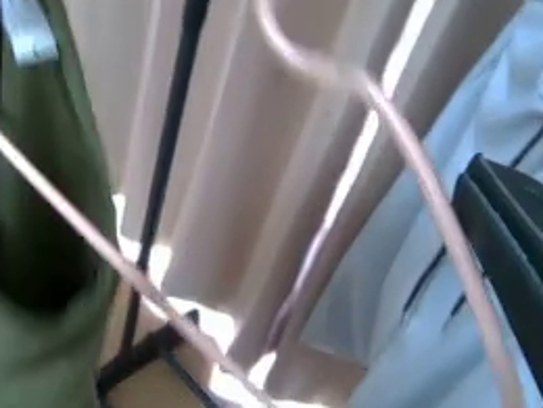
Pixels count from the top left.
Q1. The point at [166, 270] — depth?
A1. Roughly 1.32 metres from the viewpoint.

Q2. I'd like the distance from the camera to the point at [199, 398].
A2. 1.23 metres, roughly.

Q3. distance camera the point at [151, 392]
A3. Around 1.22 metres.

